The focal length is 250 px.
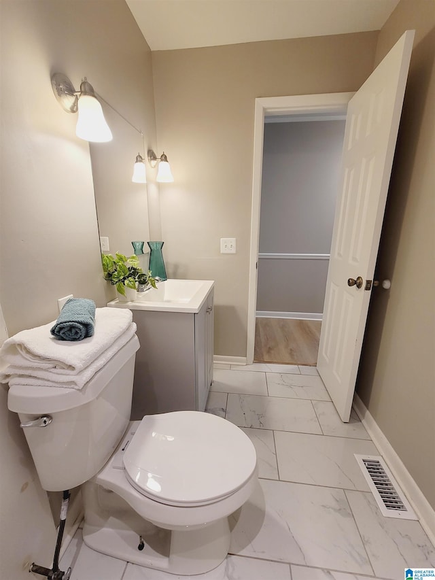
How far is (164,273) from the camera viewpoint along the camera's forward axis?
5.82 feet

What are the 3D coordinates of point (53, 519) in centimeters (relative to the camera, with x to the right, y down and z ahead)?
(-59, 82, 88)

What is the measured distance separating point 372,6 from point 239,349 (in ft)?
7.60

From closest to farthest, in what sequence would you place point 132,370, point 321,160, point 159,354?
1. point 132,370
2. point 159,354
3. point 321,160

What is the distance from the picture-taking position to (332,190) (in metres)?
2.92

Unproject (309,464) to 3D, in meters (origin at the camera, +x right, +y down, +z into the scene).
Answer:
(0.48, 0.91, 1.29)

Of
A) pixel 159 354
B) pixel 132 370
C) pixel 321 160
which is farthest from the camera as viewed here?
pixel 321 160

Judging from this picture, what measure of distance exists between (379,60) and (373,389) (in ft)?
6.61

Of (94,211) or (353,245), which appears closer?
(94,211)

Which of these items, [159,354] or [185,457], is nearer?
[185,457]

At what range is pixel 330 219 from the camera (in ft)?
9.91

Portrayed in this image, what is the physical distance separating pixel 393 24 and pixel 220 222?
1.45 m

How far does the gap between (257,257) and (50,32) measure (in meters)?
1.53

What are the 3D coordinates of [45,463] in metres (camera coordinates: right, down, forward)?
(-0.49, 0.49, 0.71)

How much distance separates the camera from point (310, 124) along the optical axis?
2758mm

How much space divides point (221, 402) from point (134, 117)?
191cm

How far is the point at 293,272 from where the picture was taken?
3.20 m

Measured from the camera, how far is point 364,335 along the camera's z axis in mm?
1688

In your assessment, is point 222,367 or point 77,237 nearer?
point 77,237

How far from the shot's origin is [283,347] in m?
2.52

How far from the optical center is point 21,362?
65cm

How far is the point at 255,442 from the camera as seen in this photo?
1.41 m

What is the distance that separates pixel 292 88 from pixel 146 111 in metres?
0.98
